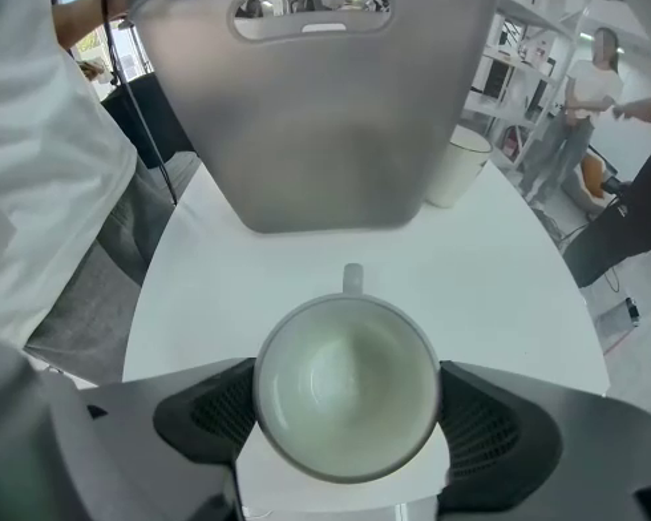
How far do you reckon the point at 274,279 is from the point at 517,226? (in millimetres) Leave out the unit.
Answer:
345
Find the depth of the point at 263,146. (in millimetres) Leave out the unit.
Answer:
138
Checking: how far is the point at 274,279 from my camera right now? (in millimetres) Leave out the unit.
Answer:
210
